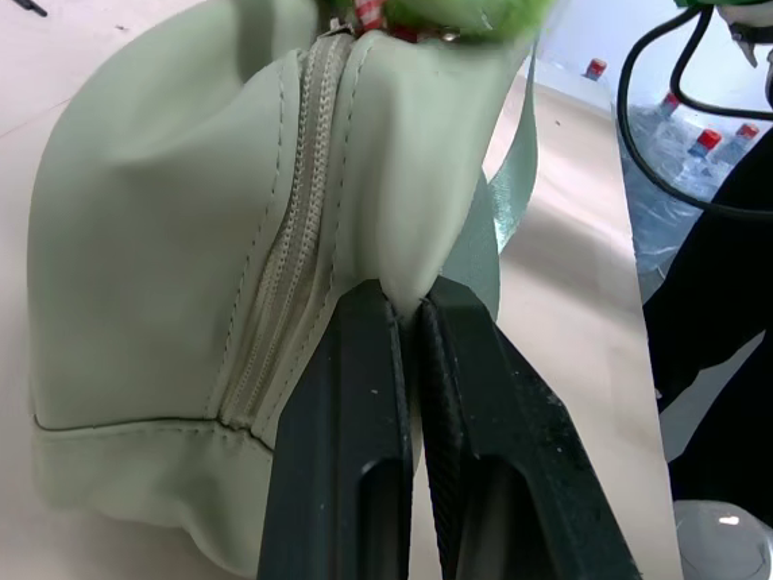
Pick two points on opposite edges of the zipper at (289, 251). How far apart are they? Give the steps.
Real span ≈ 8.0 cm
Endpoints: (248, 424), (342, 29)
Span in the image = √((342 - 248)² + (424 - 29)²) = 406 px
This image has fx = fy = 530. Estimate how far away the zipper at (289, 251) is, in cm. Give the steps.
Depth = focal length × real span / span in the image = 530 × 8.0 / 406 = 10.4 cm
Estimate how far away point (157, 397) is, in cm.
10.8
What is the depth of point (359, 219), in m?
0.092
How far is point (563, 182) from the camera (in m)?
0.427
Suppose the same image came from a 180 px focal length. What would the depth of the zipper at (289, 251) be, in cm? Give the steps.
Depth = focal length × real span / span in the image = 180 × 8.0 / 406 = 3.5 cm
